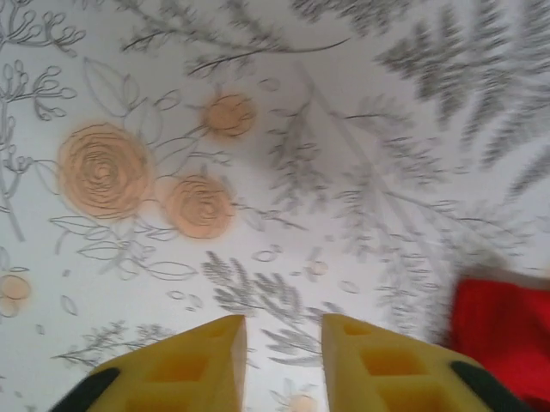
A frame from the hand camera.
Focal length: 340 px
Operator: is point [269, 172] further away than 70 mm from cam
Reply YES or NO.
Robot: YES
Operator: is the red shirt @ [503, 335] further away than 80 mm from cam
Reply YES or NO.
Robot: YES
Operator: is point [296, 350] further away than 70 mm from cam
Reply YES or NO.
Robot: YES
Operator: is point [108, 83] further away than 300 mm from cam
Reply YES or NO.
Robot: NO
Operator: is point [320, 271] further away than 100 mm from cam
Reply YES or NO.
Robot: YES
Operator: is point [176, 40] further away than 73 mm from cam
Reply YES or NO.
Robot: YES
